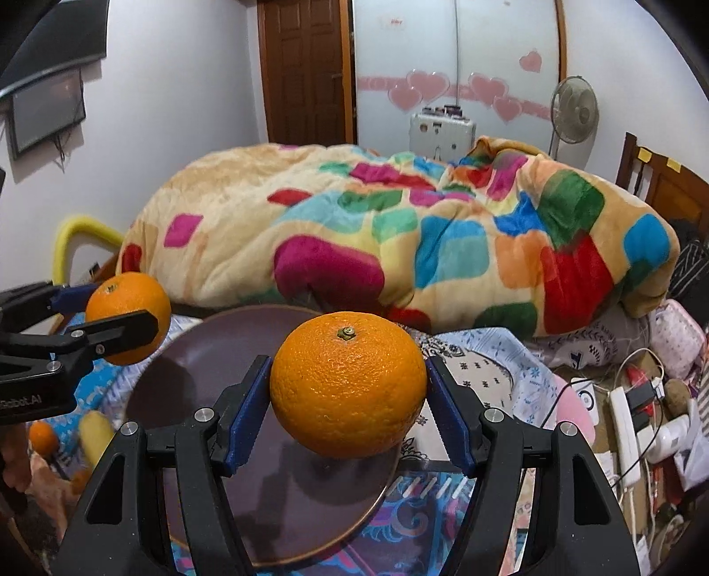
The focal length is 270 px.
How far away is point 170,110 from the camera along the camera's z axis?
1154 millimetres

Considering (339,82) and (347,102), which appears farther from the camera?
(339,82)

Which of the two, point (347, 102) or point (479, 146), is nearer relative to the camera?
point (479, 146)

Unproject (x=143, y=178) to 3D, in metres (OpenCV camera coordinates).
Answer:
(-1.136, -0.647, 1.125)

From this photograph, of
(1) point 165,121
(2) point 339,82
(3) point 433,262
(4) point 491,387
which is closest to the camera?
(4) point 491,387

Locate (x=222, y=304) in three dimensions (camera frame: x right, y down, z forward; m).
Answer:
(-0.197, 0.017, 0.405)

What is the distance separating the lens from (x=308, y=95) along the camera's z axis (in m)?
1.995

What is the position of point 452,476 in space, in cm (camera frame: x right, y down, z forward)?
(6.2, 10.7, 12.6)

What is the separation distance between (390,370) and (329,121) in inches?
101.91

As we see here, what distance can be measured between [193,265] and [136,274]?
0.323m

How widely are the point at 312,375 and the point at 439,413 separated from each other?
4.8cm

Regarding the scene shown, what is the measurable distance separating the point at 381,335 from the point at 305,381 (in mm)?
34

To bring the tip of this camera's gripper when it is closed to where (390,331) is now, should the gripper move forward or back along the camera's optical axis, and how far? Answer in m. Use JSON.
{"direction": "back", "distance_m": 0.021}

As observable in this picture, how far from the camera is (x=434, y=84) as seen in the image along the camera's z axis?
1334 millimetres

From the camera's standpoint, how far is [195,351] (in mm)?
198

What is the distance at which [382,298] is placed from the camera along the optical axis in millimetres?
368

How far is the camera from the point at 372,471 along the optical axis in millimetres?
125

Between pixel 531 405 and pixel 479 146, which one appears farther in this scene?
pixel 479 146

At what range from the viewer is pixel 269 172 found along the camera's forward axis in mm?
684

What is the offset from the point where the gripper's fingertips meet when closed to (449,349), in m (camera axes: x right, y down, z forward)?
(0.079, 0.007, 0.069)

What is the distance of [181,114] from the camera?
4.147 ft

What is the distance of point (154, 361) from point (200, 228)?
35.2 cm

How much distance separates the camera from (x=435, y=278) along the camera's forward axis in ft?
1.265

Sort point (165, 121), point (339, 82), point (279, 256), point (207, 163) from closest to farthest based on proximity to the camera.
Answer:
point (279, 256), point (207, 163), point (165, 121), point (339, 82)

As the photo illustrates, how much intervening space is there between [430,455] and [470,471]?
0.092 meters

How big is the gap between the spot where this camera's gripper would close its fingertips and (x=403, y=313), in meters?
0.266

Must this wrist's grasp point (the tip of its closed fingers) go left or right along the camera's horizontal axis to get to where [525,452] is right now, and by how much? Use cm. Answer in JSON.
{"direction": "right", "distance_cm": 5.2}
